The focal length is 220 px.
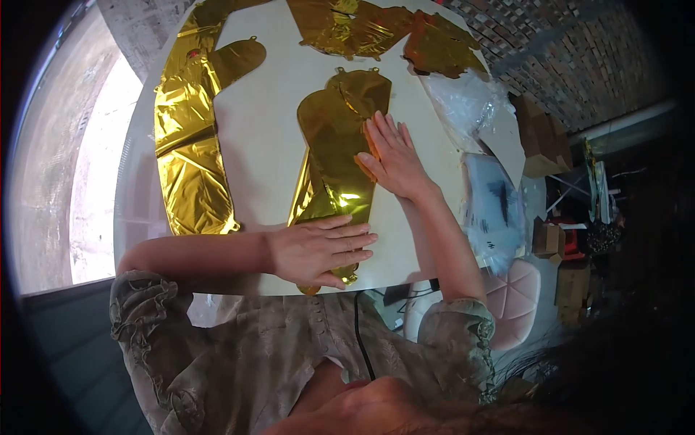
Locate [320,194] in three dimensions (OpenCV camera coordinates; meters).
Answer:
(-0.047, -0.024, 0.343)

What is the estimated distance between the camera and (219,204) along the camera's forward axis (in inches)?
11.69

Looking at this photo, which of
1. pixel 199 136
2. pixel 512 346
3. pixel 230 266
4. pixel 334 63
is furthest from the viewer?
pixel 512 346

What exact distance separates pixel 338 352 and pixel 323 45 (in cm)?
55.6

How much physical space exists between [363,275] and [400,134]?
263 mm

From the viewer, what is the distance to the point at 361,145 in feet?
1.25

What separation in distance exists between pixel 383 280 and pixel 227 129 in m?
0.37

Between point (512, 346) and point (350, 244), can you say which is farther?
point (512, 346)

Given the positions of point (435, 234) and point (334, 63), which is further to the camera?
point (334, 63)

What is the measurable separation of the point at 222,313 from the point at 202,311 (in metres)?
0.75

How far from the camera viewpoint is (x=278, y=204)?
0.33m

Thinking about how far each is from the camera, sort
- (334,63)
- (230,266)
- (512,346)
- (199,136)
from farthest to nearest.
1. (512,346)
2. (334,63)
3. (199,136)
4. (230,266)

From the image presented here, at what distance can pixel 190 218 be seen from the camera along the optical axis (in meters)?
0.28

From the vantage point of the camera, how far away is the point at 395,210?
1.255 ft

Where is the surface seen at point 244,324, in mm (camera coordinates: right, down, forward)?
(-157, 169, 271)

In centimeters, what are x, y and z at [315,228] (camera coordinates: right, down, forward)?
(-5.1, 2.7, 31.8)

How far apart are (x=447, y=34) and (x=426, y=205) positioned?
0.63 m

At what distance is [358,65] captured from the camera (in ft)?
1.30

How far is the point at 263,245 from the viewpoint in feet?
0.88

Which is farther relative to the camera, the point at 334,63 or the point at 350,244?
the point at 334,63

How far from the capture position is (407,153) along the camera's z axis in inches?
14.46

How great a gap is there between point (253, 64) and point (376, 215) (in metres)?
0.37

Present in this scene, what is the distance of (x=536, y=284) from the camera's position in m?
0.65
